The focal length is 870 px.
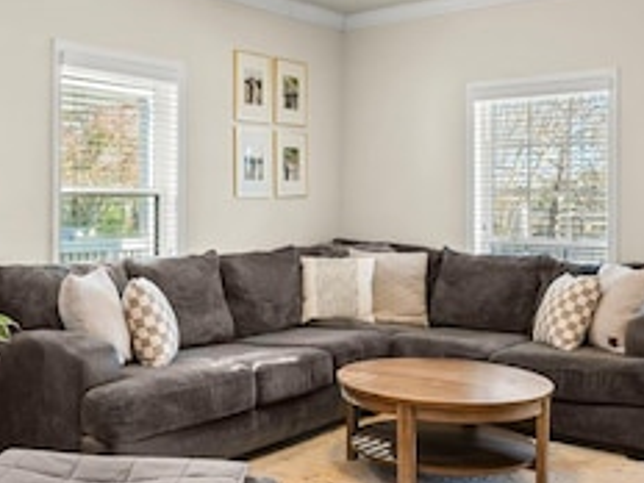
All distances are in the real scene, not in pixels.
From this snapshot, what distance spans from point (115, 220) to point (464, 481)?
228 centimetres

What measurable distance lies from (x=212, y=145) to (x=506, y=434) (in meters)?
2.37

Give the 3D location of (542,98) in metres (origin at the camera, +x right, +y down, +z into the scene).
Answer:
(1.35, -0.89, 5.59)

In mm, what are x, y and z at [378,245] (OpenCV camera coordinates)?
(362, 25, 5960)

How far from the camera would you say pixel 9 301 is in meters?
3.74

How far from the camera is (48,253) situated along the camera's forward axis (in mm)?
4267

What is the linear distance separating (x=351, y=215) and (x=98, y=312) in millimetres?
2892

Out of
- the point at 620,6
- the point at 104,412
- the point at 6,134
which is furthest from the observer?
the point at 620,6

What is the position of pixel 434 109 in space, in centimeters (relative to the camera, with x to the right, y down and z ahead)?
(73, -89, 598)

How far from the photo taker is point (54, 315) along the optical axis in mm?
3824

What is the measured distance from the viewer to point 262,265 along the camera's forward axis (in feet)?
16.5

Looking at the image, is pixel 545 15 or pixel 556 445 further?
pixel 545 15

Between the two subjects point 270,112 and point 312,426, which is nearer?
point 312,426

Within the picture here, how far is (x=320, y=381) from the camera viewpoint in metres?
4.36

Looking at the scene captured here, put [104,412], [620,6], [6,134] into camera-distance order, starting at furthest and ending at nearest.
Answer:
1. [620,6]
2. [6,134]
3. [104,412]

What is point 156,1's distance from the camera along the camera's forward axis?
4.88m

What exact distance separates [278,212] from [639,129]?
2.24 m

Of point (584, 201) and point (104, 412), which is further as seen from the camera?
point (584, 201)

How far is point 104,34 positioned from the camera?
179 inches

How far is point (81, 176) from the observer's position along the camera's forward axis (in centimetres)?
448

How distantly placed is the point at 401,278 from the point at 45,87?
2413mm

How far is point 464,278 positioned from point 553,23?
1664 mm

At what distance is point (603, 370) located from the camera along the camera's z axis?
167 inches
